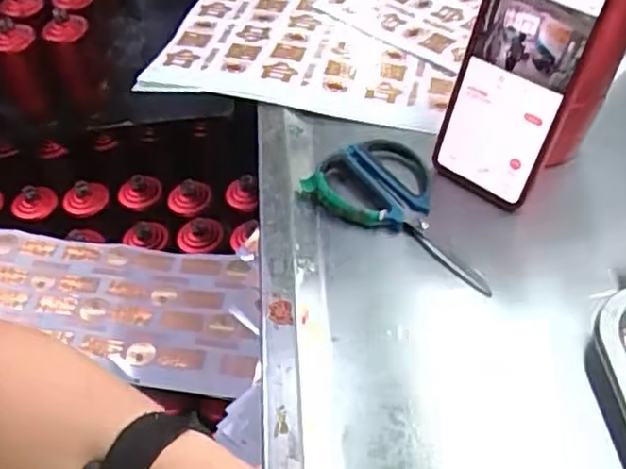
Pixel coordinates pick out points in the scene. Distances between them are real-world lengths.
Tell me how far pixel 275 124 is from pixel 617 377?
327 millimetres

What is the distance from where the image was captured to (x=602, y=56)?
0.47 meters

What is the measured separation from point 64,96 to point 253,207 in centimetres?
39.6

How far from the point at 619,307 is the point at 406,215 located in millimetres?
155

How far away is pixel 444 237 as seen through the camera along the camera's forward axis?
1.736 ft

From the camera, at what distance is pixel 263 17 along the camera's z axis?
707mm

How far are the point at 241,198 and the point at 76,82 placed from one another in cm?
36.1

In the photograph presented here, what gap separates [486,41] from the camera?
19.37 inches

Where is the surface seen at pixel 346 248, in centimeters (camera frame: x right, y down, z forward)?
(2.4, 1.1, 50.1)

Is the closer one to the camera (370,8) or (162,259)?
(370,8)

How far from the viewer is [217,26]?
27.24 inches

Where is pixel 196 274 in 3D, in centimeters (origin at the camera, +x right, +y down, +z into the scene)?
(-17.2, 5.9, 99.4)

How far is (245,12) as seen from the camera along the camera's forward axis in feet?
2.34

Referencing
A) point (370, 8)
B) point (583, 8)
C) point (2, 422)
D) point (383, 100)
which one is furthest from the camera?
point (370, 8)

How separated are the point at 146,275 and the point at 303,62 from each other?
474 mm

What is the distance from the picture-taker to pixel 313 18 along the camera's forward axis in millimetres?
703

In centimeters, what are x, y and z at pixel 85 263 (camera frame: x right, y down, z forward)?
(-34.6, 4.5, 101.2)

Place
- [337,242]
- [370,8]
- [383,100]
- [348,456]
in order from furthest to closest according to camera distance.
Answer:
[370,8] → [383,100] → [337,242] → [348,456]

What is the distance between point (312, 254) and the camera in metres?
0.49

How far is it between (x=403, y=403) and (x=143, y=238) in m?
0.75

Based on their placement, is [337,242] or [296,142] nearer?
[337,242]

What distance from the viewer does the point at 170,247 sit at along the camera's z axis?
107.4cm

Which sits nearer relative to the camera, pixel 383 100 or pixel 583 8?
pixel 583 8
